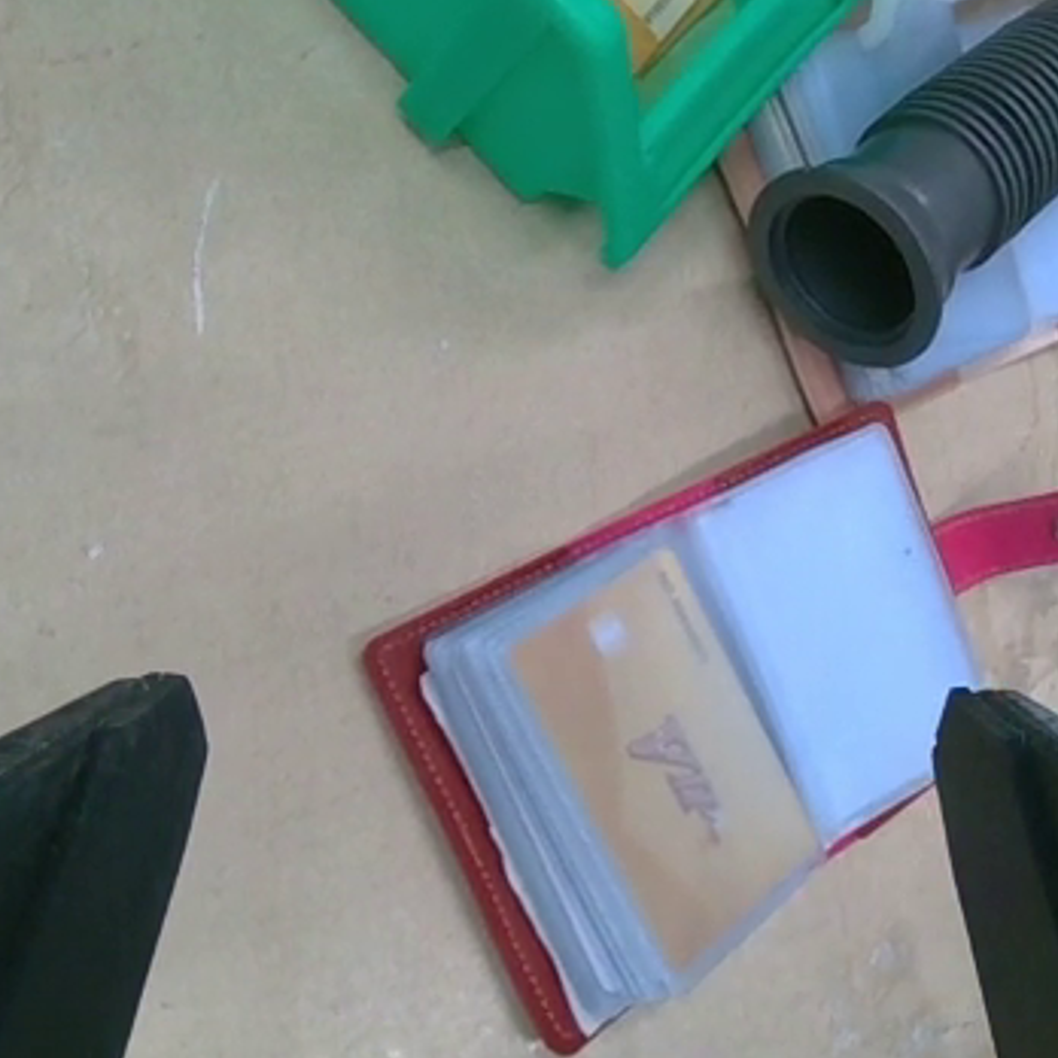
- Estimate the physical length of the tan-orange credit card from the picture. Reply in plain English.
- 8.6 cm, roughly.
- How far back from the lens is the holder? Reply in plain English.
- That's 29.3 cm.
- Work out how far the tan-orange credit card is from the camera's viewpoint. Reply in plain English.
- Its depth is about 30.9 cm.
